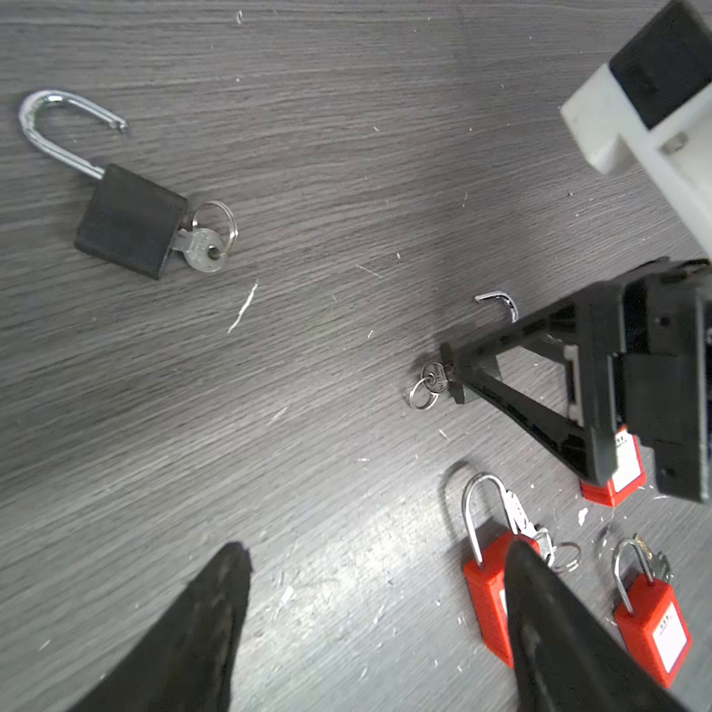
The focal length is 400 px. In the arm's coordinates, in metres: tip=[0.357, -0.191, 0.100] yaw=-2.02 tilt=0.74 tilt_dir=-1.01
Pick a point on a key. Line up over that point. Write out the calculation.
Key: at (203, 247)
Spot straight below the gripper: (279, 493)
Offset right in the image ~ -0.036 m
Offset up in the image ~ 0.095 m
Image right, in the arm's axes = (cos(yaw), sin(yaw)) = (cos(-2.02), sin(-2.02)) = (-0.434, -0.901)
Image up, in the arm's axes = (-sin(yaw), cos(yaw)) = (0.901, -0.434)
Move = offset right * image right + offset up * image up = -0.036 * (-0.434, -0.901) + 0.095 * (0.901, -0.434) = (0.101, -0.009) m
Target = tip + move = (0.357, -0.191) + (0.101, -0.009) = (0.458, -0.200) m
Distance to move = sqrt(0.101**2 + (-0.009)**2) = 0.101 m
Lined up to begin with (within 0.02 m)? 0.101 >= 0.02, so no
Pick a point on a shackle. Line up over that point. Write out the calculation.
Shackle: at (59, 123)
Spot straight below the gripper: (279, 493)
Offset right in the image ~ -0.086 m
Offset up in the image ~ 0.133 m
Image right, in the arm's axes = (cos(yaw), sin(yaw)) = (cos(-2.02), sin(-2.02)) = (-0.434, -0.901)
Image up, in the arm's axes = (-sin(yaw), cos(yaw)) = (0.901, -0.434)
Move = offset right * image right + offset up * image up = -0.086 * (-0.434, -0.901) + 0.133 * (0.901, -0.434) = (0.157, 0.020) m
Target = tip + move = (0.357, -0.191) + (0.157, 0.020) = (0.514, -0.171) m
Distance to move = sqrt(0.157**2 + 0.020**2) = 0.158 m
Lined up to begin with (within 0.02 m)? 0.158 >= 0.02, so no
